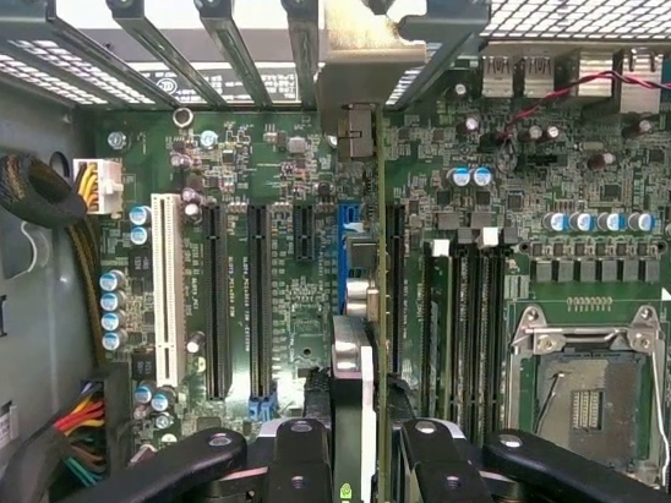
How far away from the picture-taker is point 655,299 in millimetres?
232

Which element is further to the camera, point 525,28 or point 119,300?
point 119,300

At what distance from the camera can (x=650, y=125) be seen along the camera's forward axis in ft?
0.695

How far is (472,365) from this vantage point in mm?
230

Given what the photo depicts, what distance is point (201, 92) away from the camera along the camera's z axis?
188 mm

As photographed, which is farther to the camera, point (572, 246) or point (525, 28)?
point (572, 246)

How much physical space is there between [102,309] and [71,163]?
0.221 ft

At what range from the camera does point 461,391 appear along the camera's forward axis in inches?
9.12

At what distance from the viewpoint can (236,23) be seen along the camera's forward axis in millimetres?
118

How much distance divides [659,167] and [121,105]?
24.8cm

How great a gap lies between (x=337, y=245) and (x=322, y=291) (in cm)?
2.3

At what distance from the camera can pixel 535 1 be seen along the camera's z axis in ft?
0.487

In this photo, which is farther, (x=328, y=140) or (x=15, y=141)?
(x=328, y=140)

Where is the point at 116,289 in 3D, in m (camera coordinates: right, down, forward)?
(-0.100, 0.017, 0.219)

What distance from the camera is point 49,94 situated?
18.0 cm

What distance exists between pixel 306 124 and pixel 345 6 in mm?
107

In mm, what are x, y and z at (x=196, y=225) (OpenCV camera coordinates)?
(-64, -12, 221)

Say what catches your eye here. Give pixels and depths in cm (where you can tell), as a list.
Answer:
- open processor socket (582, 395): 23.4 cm
- green motherboard (269, 346): 22.7 cm
- gpu (358, 359)
